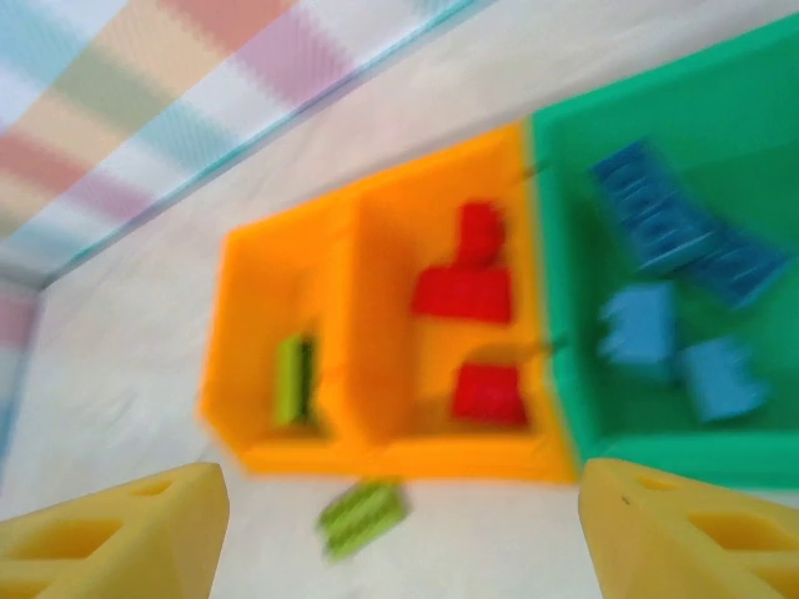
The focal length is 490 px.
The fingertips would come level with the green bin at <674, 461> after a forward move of 8.5 centimetres.
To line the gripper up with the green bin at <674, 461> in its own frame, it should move 11.5 centimetres right and 7.7 centimetres down.
